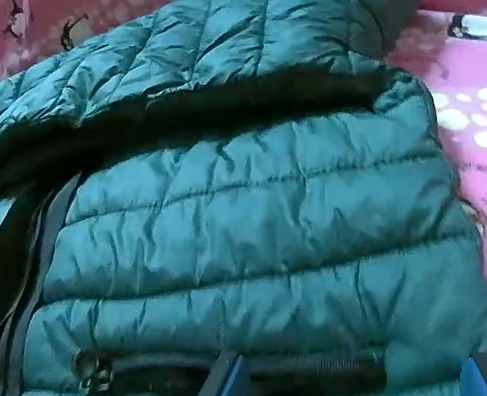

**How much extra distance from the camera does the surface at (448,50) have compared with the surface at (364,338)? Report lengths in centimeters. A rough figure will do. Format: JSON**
{"value_cm": 16}

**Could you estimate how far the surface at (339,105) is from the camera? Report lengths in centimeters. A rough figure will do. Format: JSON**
{"value_cm": 22}

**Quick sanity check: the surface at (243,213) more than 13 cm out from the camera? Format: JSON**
{"value": true}

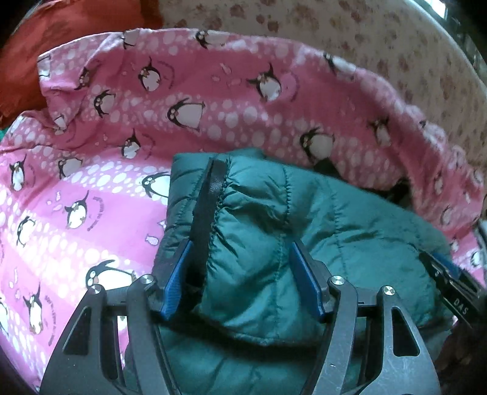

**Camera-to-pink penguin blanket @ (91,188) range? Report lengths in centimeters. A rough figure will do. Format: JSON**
{"value_cm": 19}

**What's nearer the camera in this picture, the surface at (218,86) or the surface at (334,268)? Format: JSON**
{"value": "surface at (334,268)"}

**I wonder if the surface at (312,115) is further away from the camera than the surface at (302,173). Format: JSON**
{"value": true}

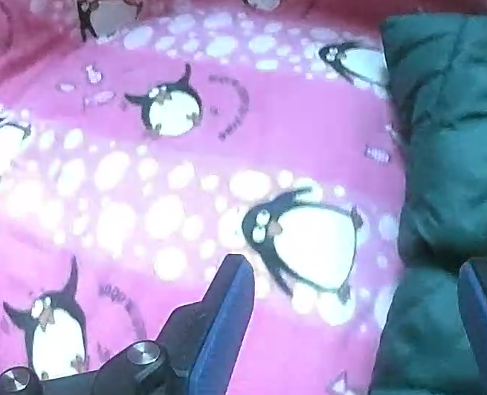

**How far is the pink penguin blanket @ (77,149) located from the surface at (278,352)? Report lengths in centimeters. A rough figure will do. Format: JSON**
{"value_cm": 15}

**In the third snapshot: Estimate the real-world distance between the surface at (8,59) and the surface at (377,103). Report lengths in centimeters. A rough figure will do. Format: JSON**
{"value_cm": 25}

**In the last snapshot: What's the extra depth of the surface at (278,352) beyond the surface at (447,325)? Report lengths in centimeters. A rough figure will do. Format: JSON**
{"value_cm": 3}

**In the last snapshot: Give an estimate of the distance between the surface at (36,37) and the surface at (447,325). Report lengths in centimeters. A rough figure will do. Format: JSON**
{"value_cm": 30}

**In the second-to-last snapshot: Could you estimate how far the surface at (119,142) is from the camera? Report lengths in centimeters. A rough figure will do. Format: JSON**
{"value_cm": 25}

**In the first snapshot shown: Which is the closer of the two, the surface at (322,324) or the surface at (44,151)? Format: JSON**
{"value": "surface at (322,324)"}

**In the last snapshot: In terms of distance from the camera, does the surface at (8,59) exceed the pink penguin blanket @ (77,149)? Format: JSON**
{"value": true}

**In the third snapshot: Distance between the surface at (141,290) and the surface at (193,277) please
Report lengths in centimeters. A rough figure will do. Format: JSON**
{"value_cm": 2}

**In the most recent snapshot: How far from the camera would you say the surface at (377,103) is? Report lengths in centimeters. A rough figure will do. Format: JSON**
{"value_cm": 25}

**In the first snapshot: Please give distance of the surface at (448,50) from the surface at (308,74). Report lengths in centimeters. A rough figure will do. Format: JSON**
{"value_cm": 14}

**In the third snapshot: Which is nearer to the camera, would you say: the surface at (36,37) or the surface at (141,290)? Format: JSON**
{"value": "surface at (141,290)"}

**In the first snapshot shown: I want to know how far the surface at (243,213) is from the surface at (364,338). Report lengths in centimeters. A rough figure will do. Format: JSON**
{"value_cm": 8}

